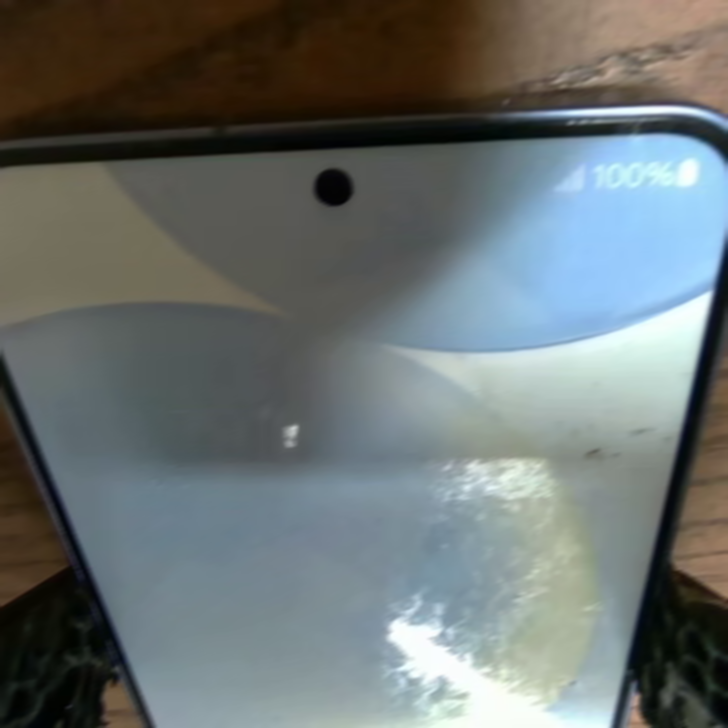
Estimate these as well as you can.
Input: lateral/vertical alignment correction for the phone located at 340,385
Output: 0.00 m to the left / 0.04 m up.
